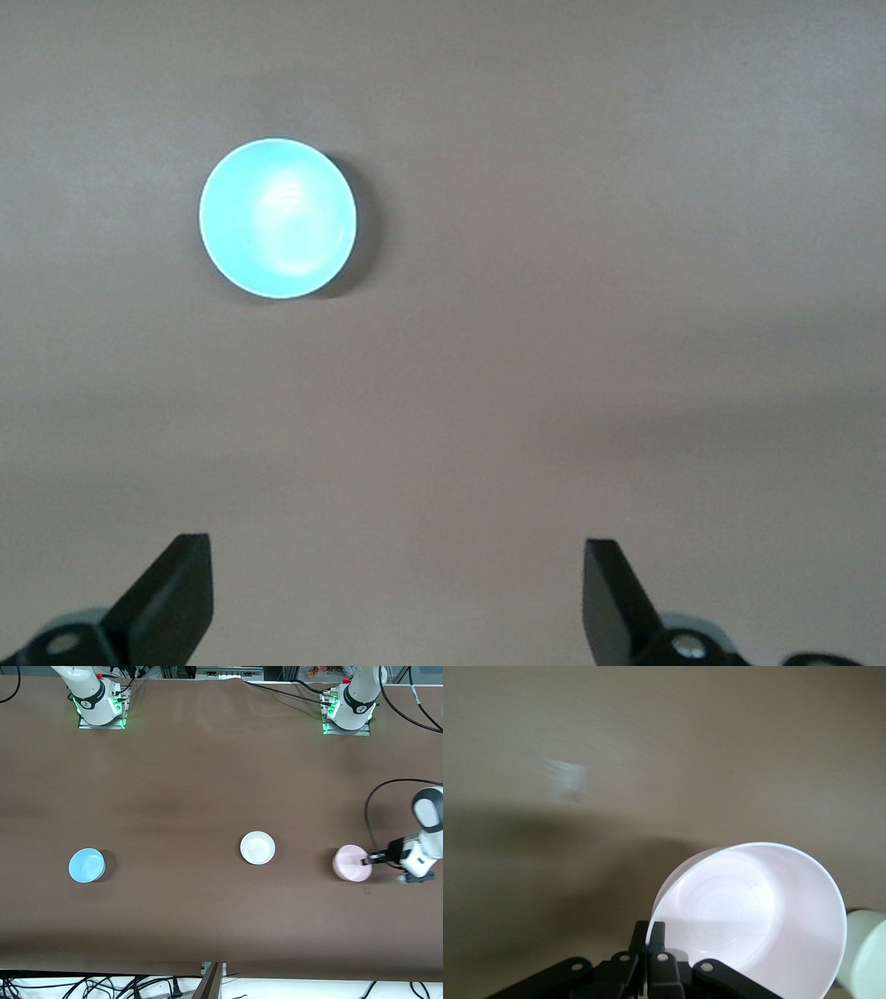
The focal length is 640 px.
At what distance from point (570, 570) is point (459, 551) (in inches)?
3.91

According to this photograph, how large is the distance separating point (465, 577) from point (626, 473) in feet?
0.559

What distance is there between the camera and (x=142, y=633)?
117mm

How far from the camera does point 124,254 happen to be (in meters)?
0.534

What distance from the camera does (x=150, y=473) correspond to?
0.567 meters

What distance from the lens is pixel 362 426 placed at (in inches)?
21.71

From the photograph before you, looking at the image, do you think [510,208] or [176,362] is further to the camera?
[176,362]

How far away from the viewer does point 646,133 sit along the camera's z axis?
501mm

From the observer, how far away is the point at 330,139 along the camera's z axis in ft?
1.681

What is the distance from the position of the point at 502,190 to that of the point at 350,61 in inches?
6.25

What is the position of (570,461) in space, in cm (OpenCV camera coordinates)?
(11.0, 11.0, 54.9)

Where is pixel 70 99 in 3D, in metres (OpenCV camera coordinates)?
(-0.305, -0.190, 0.514)

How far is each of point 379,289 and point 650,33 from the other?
0.294 m

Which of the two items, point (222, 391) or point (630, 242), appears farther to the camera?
point (222, 391)

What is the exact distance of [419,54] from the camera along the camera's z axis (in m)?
0.498

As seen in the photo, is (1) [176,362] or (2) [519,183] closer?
(2) [519,183]

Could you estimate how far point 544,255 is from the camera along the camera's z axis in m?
0.521

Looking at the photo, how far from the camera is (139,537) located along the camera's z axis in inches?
22.76

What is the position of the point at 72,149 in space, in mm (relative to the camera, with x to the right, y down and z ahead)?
(-305, -152, 520)

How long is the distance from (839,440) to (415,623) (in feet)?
1.321

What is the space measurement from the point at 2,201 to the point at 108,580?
349 mm
